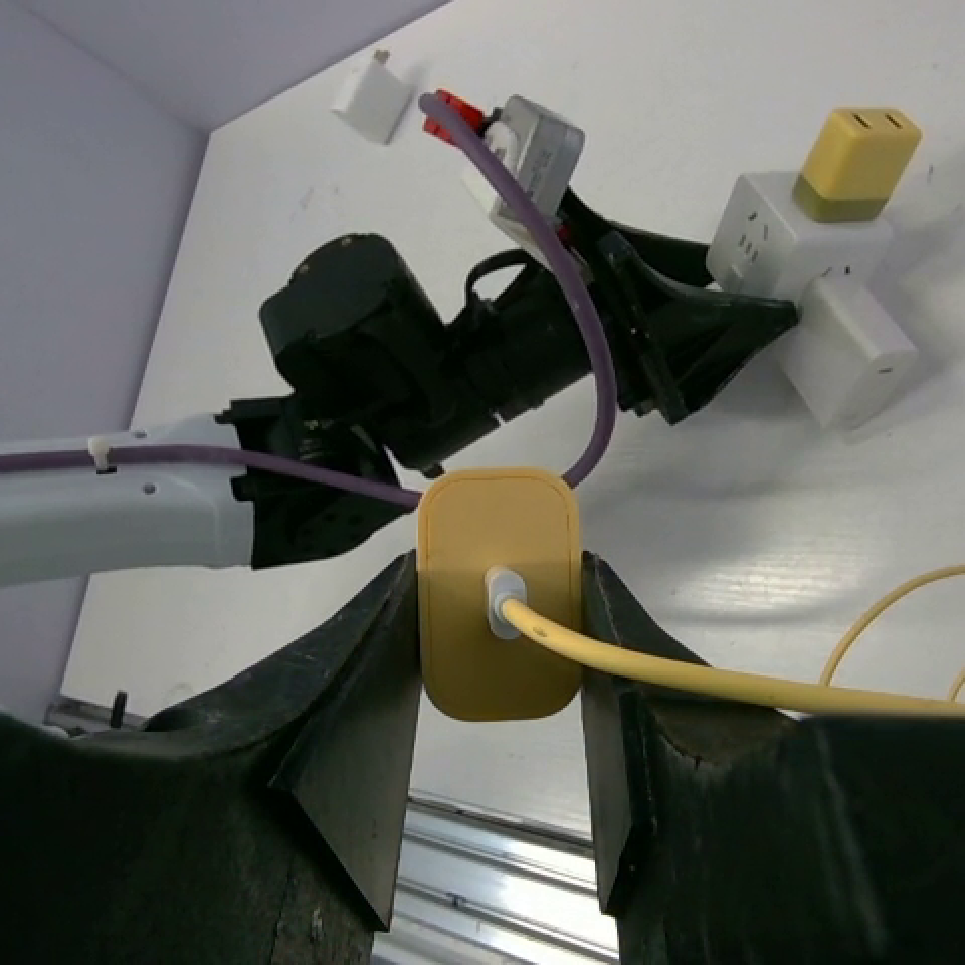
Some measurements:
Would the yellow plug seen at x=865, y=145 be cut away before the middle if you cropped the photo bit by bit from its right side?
Yes
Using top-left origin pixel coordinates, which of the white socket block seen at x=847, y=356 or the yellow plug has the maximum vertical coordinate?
The white socket block
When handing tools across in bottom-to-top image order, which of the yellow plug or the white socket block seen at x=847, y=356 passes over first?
The white socket block
